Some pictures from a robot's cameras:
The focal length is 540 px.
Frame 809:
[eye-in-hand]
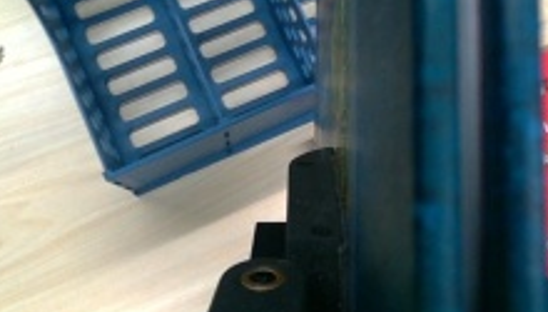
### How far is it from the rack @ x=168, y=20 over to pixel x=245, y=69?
0.077 meters

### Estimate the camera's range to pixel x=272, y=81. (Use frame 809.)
0.470 meters

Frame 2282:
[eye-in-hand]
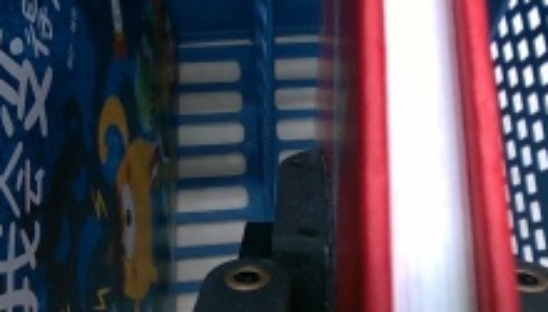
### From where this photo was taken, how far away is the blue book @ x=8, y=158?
0.146 meters

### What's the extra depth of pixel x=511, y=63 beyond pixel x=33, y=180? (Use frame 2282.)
0.187 meters

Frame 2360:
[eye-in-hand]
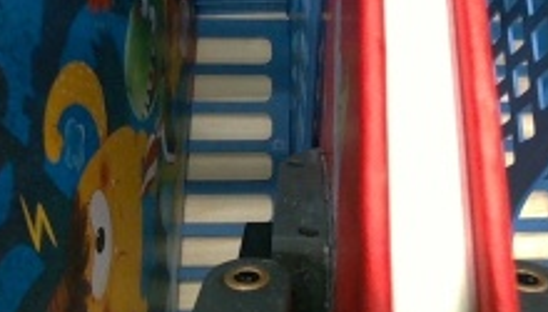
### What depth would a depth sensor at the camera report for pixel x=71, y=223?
0.156 meters

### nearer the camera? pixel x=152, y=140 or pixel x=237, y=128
Pixel x=152, y=140

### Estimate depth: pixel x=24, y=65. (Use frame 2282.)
0.157 meters

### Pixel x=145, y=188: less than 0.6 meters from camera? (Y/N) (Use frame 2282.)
Y

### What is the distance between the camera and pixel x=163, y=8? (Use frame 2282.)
0.349 meters

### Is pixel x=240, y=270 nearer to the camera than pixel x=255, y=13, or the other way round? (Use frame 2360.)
Pixel x=240, y=270

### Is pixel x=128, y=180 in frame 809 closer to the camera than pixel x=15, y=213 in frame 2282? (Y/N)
N

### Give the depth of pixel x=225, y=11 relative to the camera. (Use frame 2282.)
0.381 meters

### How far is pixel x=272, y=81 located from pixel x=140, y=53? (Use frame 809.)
0.113 meters

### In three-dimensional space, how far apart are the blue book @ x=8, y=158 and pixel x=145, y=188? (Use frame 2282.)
0.146 meters

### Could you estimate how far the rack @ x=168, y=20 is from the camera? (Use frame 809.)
0.472 meters

